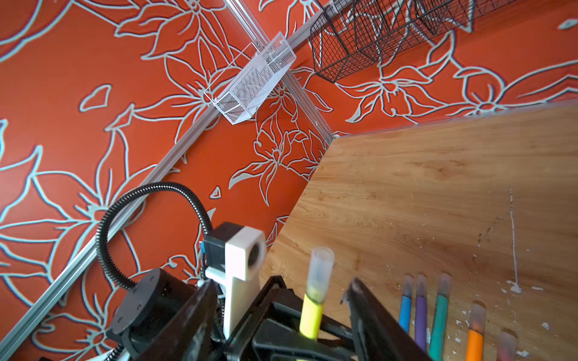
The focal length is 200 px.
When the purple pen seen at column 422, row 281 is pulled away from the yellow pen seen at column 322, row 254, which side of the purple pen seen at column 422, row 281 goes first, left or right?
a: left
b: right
b
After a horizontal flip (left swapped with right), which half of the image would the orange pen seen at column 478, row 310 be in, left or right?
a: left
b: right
a
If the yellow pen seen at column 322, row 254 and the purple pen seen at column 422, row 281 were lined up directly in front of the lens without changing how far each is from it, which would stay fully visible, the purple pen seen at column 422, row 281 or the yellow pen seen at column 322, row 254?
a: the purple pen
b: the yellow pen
b
